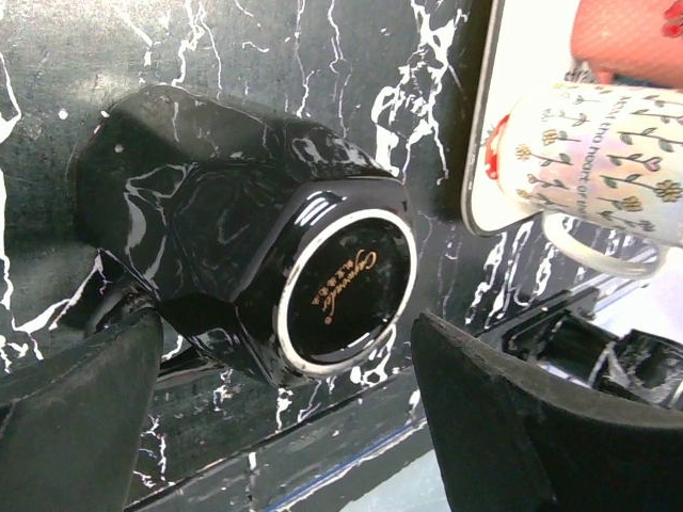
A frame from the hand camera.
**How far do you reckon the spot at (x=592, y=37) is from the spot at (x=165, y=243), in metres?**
Estimated: 0.339 metres.

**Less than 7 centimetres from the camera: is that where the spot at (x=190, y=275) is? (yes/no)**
no

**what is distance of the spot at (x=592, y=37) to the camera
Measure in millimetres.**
The spot at (x=592, y=37) sits about 337 millimetres away.

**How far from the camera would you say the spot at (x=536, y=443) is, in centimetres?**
Maybe 7.6 centimetres.

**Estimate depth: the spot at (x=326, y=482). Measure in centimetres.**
Roughly 36.6 centimetres.

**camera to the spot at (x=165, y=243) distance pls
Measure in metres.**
It's about 0.128 metres away.

